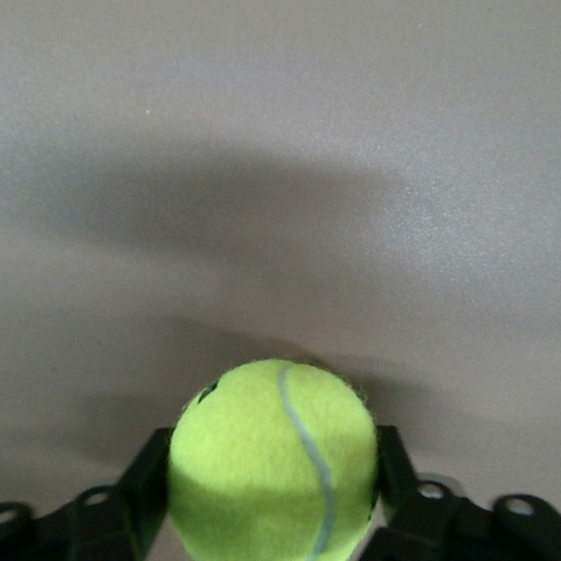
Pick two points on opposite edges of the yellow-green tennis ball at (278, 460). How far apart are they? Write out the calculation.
Real size ≈ 6.0 cm
Edges: (170, 460), (376, 460)
Size in the image = 376 − 170 = 206 px
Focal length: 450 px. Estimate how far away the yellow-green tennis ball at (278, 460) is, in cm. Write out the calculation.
Distance = focal length × real size ÷ size in the image = 450 × 6.0 ÷ 206 = 13.1 cm
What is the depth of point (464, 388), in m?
0.171
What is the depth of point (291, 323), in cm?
16.8
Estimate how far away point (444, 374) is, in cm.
17.0
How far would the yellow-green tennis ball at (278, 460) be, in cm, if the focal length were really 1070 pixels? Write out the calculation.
Distance = focal length × real size ÷ size in the image = 1070 × 6.0 ÷ 206 = 31.2 cm
